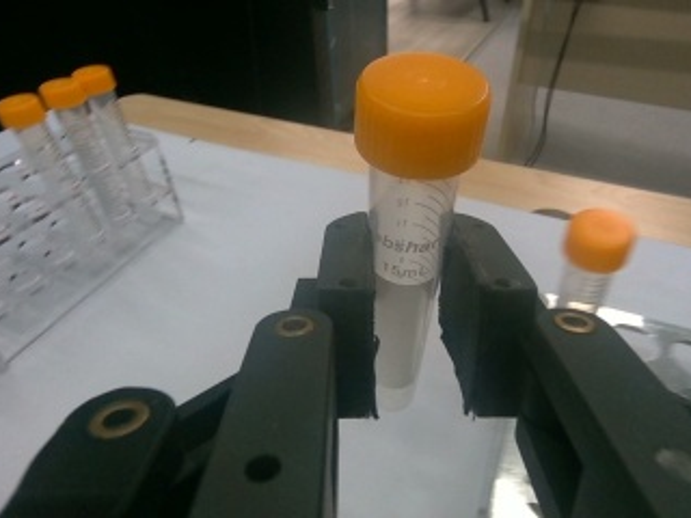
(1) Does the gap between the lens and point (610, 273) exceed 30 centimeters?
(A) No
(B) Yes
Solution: (A)
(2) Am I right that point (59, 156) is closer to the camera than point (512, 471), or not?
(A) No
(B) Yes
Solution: (A)
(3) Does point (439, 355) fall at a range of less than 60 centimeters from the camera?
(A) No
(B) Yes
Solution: (B)
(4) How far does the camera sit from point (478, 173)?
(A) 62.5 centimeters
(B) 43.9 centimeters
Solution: (B)
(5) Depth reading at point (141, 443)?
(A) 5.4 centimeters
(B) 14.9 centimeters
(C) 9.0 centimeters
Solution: (A)
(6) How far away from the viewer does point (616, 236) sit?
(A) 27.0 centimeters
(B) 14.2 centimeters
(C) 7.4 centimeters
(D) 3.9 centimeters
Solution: (B)
